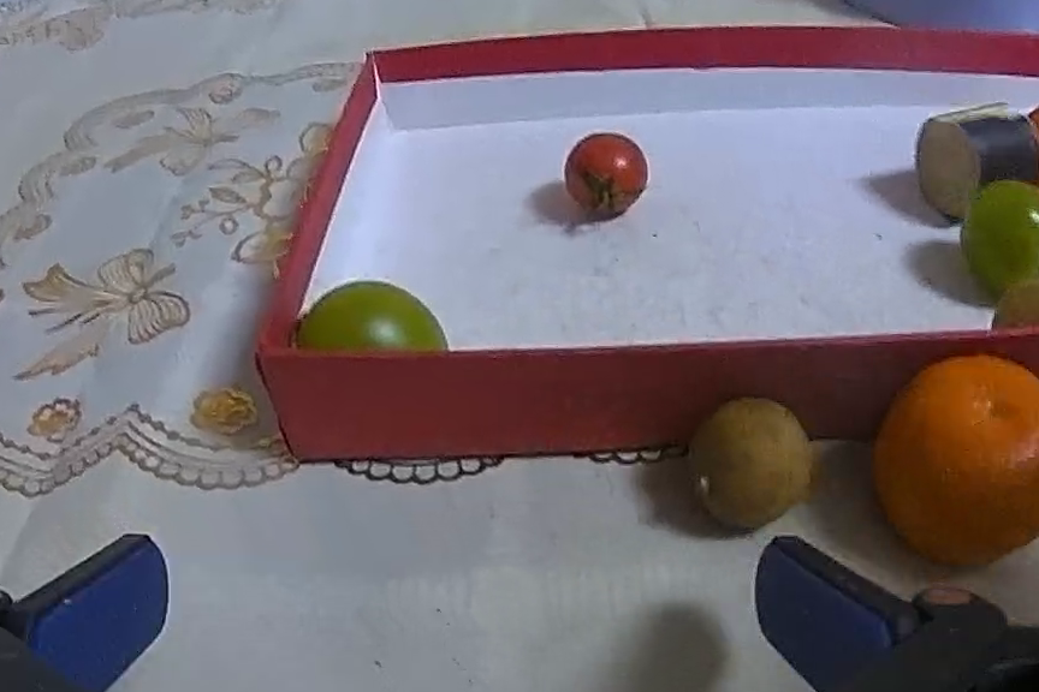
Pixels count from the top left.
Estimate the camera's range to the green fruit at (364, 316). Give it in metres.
0.203 m

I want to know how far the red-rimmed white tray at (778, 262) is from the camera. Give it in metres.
0.255 m

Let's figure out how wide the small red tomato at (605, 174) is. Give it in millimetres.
26 mm

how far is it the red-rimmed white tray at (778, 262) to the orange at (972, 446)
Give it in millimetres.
112 mm

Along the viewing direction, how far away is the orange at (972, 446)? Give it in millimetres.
151 mm

